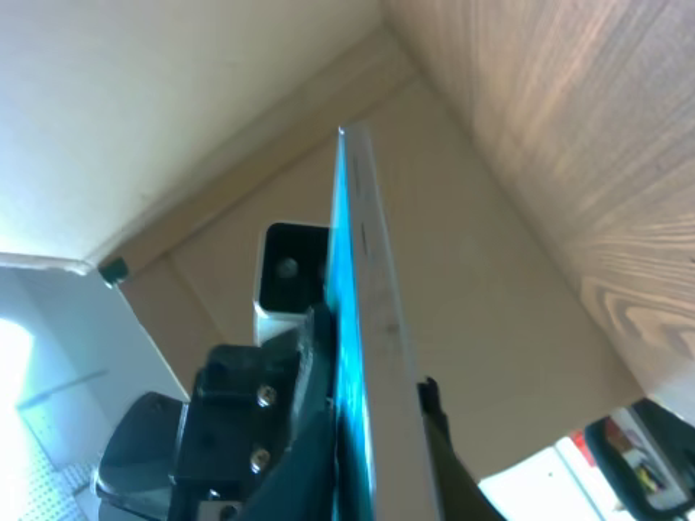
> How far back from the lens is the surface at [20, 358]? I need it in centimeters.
Looks like 179.9 cm.
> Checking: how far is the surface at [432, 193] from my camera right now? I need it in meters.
It's about 0.828 m away.
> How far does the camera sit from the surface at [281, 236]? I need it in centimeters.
About 20.8 cm from the camera.
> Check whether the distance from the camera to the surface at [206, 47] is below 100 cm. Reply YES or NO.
YES
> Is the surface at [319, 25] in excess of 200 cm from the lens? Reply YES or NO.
NO
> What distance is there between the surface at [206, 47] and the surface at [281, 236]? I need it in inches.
22.4 in or so.
